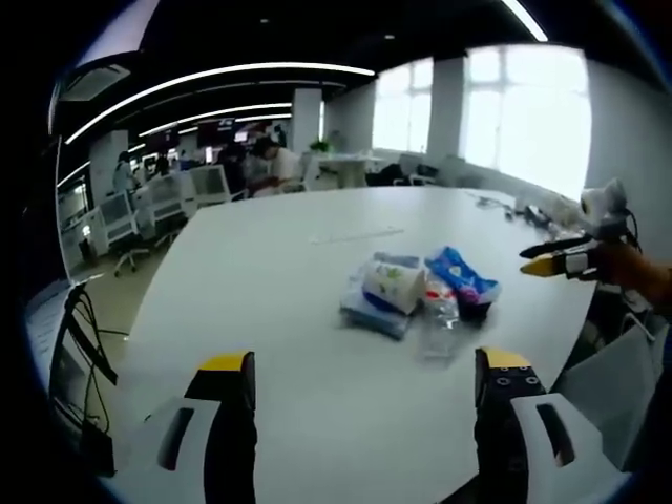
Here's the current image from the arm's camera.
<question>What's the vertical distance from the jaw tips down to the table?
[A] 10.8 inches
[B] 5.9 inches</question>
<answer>B</answer>
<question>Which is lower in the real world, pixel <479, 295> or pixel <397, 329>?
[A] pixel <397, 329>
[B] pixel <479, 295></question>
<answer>A</answer>
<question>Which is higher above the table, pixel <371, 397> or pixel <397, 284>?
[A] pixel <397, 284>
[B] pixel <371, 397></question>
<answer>A</answer>
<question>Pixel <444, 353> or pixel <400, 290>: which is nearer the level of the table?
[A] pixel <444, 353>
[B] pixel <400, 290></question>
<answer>A</answer>
